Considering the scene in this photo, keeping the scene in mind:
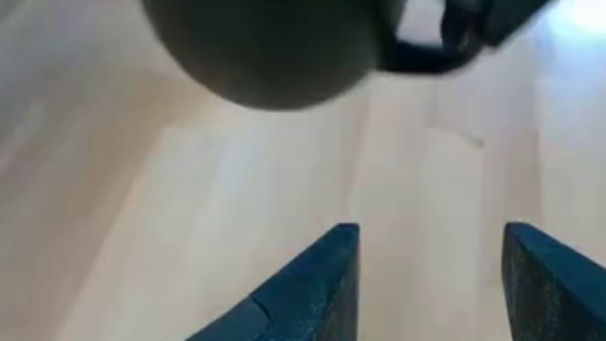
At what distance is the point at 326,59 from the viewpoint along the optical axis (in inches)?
7.91

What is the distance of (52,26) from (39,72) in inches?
2.07

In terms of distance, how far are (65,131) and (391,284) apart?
0.808 ft

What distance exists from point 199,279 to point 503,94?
29.4cm

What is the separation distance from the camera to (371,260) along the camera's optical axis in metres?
0.39

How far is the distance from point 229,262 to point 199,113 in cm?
12.6

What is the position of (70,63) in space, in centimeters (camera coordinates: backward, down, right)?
(-47.1, -8.2, -17.4)

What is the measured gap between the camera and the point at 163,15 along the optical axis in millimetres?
192

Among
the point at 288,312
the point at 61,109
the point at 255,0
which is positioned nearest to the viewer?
the point at 288,312

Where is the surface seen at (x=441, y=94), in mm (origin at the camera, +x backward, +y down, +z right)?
(-488, -63, 116)

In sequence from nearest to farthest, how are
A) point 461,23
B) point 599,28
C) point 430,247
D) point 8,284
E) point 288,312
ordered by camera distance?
point 288,312
point 461,23
point 8,284
point 430,247
point 599,28

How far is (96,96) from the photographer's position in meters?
0.45

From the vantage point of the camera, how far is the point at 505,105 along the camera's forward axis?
1.599 feet

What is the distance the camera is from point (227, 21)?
7.10 inches

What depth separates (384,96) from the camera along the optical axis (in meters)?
0.48

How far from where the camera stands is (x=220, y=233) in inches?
15.39

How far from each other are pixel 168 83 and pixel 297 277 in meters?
0.41

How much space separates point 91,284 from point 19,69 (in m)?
0.19

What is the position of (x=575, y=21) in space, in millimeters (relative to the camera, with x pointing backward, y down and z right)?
(-574, -152, 278)

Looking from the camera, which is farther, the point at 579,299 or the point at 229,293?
the point at 229,293

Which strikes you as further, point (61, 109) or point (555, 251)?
point (61, 109)

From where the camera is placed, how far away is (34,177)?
406 millimetres

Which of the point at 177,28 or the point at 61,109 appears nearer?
the point at 177,28
